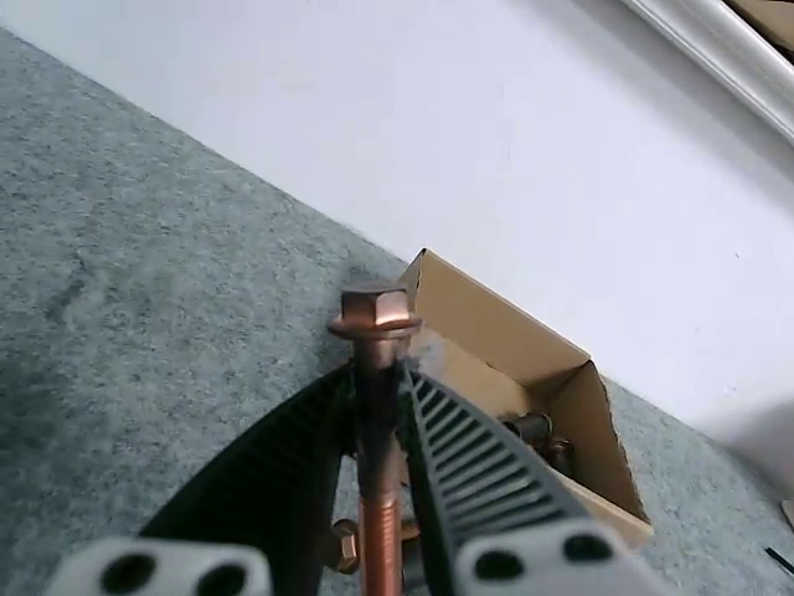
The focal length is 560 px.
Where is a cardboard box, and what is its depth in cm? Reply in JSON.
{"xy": [503, 359], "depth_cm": 40.5}
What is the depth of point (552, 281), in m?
0.475
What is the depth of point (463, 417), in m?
0.108
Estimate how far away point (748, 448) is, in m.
0.572
